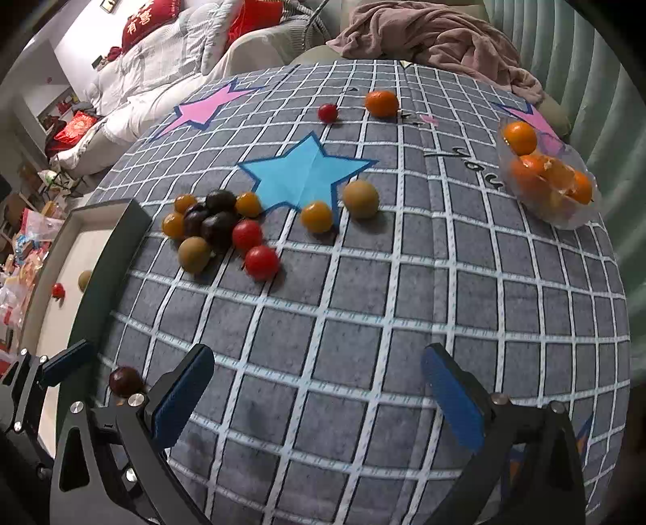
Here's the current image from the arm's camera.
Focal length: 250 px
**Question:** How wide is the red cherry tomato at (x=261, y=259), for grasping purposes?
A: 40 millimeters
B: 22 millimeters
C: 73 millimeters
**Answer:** B

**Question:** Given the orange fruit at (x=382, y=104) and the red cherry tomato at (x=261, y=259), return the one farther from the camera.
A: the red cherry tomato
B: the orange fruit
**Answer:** B

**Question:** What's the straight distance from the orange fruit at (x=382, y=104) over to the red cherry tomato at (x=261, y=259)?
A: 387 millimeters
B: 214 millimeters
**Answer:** B

